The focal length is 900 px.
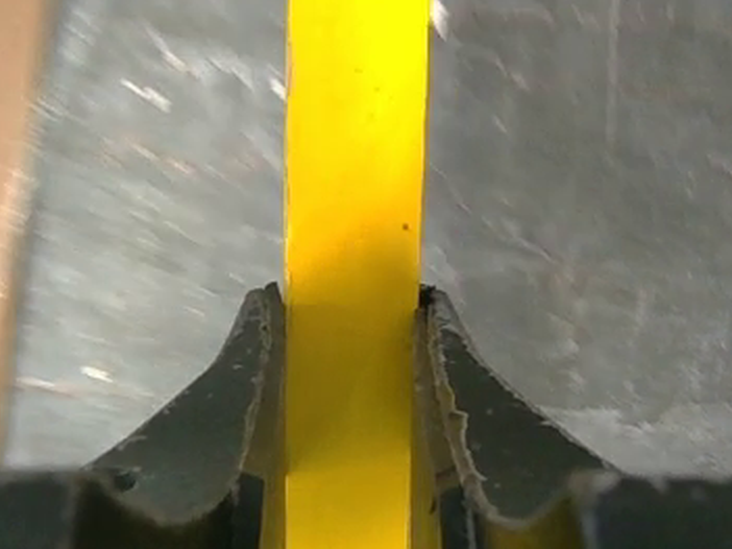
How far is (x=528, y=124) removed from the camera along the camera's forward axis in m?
0.218

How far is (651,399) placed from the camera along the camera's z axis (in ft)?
0.761

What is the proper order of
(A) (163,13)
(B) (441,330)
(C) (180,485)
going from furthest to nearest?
(A) (163,13) > (B) (441,330) > (C) (180,485)

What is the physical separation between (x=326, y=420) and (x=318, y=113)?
4.5cm

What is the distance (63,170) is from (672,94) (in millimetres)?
153

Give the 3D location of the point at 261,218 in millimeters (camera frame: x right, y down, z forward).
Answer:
(-26, -15, 229)

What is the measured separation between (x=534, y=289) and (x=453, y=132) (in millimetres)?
44

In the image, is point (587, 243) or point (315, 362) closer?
point (315, 362)

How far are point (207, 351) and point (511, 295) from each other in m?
0.080

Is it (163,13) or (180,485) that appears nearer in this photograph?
(180,485)

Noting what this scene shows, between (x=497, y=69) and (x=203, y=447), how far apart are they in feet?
0.506

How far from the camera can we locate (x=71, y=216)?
0.762 ft

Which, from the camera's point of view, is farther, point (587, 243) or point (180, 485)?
point (587, 243)

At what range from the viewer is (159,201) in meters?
0.230

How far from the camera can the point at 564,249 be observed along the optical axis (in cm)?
22.5

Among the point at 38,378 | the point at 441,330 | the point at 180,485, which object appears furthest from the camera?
the point at 38,378

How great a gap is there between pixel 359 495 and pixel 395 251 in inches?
1.49

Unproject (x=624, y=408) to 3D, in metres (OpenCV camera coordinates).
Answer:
(0.066, 0.034, 0.233)

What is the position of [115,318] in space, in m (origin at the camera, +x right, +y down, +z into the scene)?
(-0.066, 0.011, 0.238)

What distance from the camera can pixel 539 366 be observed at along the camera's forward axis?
232 mm

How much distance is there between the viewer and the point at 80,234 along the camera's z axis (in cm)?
23.3

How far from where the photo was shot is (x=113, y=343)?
240 mm

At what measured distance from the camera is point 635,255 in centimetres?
22.3
